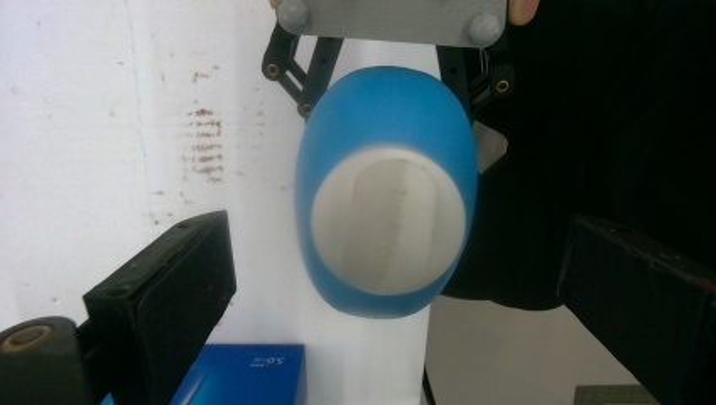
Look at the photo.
How much distance separates the camera from pixel 183,294? Approximately 7.3 cm
If I'm looking through this camera, how far away is pixel 487,22? Approximately 11.4 cm
Of pixel 671,356 and pixel 14,147, which has the smaller depth? Pixel 671,356
How much farther from the viewer is pixel 526,326 than pixel 108,206? Approximately 108.8 cm
Report the depth value at pixel 242,36. Approximately 36.4 cm
Distance between pixel 526,326 and pixel 14,147 please Approximately 162.1 cm
